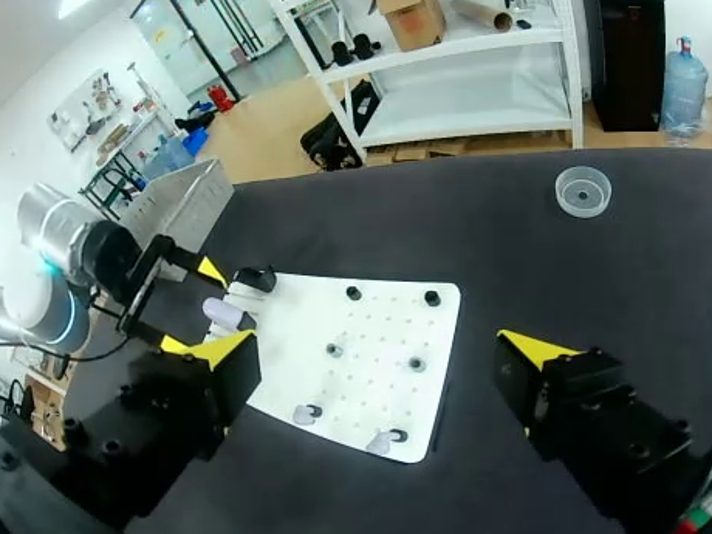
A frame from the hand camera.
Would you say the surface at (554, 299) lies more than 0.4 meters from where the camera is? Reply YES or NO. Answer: NO.
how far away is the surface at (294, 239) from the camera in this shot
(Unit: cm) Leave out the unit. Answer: 43.2
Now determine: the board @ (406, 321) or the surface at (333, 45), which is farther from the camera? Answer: surface at (333, 45)
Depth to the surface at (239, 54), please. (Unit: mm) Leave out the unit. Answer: 3377
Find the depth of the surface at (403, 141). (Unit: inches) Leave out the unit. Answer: 66.0
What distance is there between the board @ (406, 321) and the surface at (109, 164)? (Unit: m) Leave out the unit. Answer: 4.258
